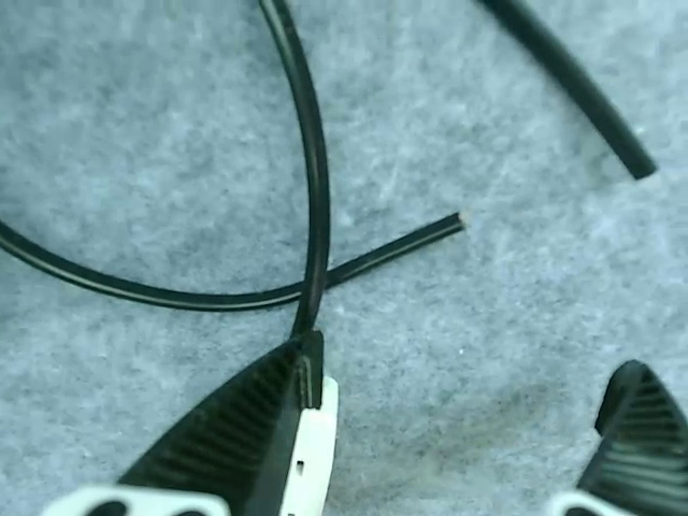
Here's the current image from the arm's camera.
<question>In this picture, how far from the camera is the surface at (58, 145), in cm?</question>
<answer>11.4 cm or so.</answer>
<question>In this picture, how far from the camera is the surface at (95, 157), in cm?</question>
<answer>11.5 cm or so.</answer>
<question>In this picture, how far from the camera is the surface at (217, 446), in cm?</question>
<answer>8.5 cm or so.</answer>
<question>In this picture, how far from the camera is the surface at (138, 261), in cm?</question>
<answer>12.6 cm or so.</answer>
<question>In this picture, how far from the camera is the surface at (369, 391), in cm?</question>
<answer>14.3 cm or so.</answer>
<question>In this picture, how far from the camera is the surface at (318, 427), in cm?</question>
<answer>13.6 cm or so.</answer>
